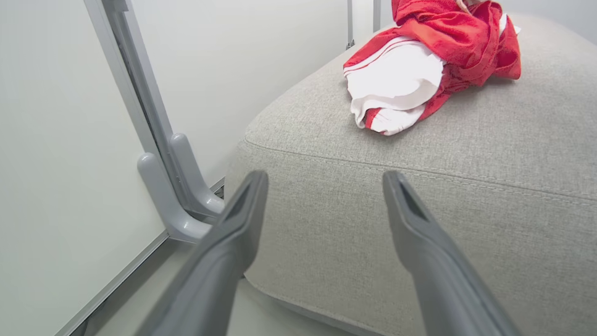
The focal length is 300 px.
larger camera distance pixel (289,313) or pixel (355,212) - pixel (289,313)
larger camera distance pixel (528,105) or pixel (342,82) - pixel (342,82)
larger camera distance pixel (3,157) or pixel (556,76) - pixel (3,157)
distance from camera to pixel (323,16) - 114.4 centimeters
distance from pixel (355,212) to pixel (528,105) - 21.0 centimeters
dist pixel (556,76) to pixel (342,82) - 26.6 centimeters
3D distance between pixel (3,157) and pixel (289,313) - 45.3 centimeters
